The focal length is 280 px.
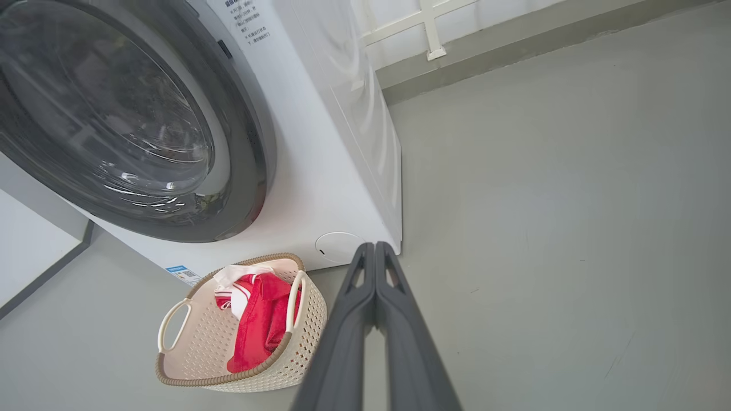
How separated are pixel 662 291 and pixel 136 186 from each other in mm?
814

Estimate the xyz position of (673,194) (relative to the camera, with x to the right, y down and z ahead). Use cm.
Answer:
(50.8, -1.9, 43.3)

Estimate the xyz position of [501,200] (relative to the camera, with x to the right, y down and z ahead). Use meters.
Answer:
(0.283, -0.011, 0.569)

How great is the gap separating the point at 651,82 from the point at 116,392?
4.834 feet

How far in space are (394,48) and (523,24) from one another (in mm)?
458

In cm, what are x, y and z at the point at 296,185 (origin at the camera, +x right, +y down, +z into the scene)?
(-10.5, -3.1, 44.2)

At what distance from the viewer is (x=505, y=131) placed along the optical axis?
0.719 meters

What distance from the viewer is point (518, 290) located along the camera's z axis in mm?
433

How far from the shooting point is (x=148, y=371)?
2.091 feet

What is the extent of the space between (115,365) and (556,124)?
1269 mm

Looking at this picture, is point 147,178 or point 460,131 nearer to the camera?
point 147,178

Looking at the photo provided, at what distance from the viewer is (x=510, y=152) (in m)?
0.656

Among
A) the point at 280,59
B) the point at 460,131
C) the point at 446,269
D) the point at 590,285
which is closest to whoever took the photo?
the point at 280,59

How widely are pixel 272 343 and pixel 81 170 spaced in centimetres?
42.7

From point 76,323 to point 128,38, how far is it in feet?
3.764

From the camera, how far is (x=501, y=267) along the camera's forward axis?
1.542ft

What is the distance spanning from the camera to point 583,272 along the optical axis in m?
0.412

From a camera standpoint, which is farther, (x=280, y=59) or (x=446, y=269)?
(x=446, y=269)

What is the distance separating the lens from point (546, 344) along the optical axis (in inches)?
14.52

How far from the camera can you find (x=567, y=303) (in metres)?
0.393

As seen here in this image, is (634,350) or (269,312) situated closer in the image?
(634,350)

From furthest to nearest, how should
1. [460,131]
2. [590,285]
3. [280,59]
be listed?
[460,131] → [590,285] → [280,59]

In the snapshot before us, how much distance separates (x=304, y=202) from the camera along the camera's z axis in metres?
0.468
